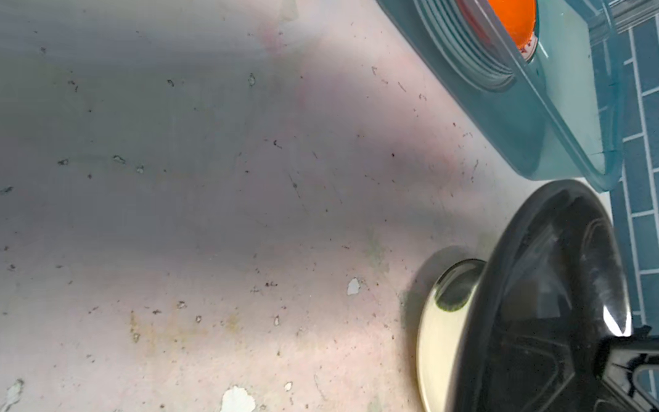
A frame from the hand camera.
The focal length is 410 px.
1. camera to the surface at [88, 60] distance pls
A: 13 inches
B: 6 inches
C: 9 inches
C: 9 inches
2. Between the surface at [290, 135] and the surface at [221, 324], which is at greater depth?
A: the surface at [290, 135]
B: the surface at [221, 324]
A: the surface at [290, 135]
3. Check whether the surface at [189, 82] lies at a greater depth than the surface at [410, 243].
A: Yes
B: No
B: No
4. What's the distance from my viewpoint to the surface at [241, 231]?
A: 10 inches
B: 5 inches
A: 10 inches
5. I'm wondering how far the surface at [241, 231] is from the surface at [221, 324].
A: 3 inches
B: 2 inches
B: 2 inches
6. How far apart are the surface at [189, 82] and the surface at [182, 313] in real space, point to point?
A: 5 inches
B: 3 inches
A: 5 inches
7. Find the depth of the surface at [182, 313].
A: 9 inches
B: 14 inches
A: 9 inches
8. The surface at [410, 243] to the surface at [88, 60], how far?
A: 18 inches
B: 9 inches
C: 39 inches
B: 9 inches
